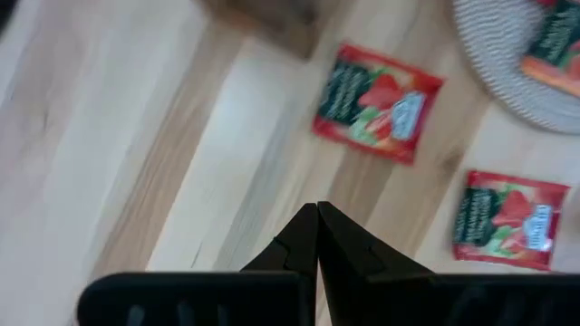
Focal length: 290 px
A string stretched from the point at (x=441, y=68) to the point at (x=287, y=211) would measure 14.6 centimetres.
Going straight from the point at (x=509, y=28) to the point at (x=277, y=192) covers 19.0 centimetres.
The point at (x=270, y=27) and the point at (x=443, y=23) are 11.9 centimetres apart.
